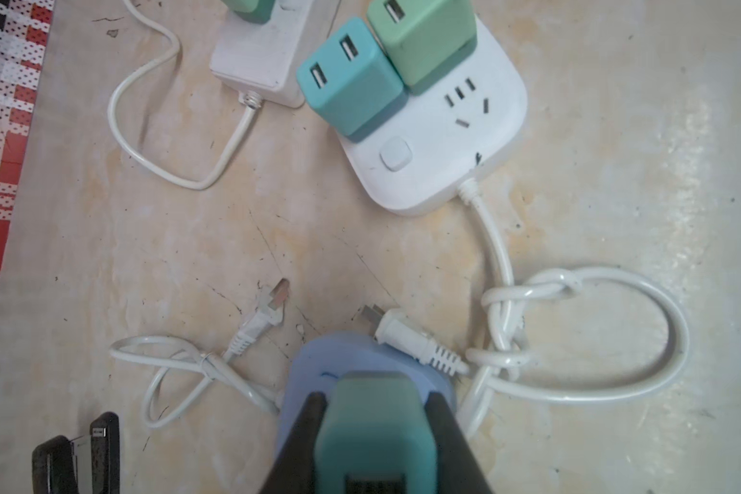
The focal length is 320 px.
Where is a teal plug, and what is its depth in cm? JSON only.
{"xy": [351, 84], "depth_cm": 14.6}
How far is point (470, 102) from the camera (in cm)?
16.8
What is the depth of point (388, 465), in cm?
6.7
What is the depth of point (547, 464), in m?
0.16
